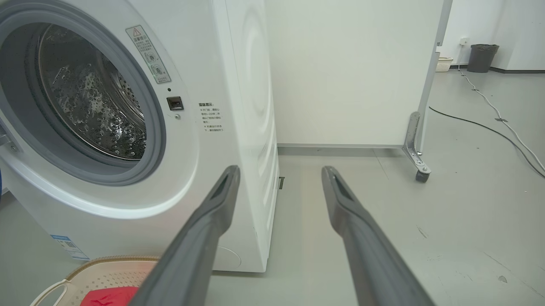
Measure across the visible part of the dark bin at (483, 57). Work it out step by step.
True span ≈ 21.3 cm
Edge pixels: (470, 56), (492, 59)
Apparent span = sqrt((492 - 470)^2 + (59 - 56)^2) = 22 px
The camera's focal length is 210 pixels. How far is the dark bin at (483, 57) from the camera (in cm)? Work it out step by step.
Depth = focal length * true span / apparent span = 210 * 21.3 / 22 = 203.3 cm
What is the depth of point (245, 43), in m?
0.34
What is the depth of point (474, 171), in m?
0.82
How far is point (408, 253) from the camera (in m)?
0.55
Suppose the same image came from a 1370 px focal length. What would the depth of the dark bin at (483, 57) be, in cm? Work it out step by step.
Depth = focal length * true span / apparent span = 1370 * 21.3 / 22 = 1326.4 cm
